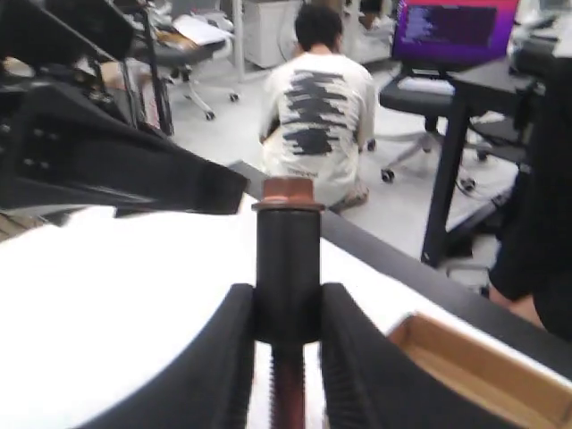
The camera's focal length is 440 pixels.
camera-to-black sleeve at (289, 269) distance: 110 mm
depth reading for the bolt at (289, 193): 115 mm
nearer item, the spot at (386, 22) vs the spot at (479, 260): The spot at (479, 260)
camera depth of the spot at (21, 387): 425 mm
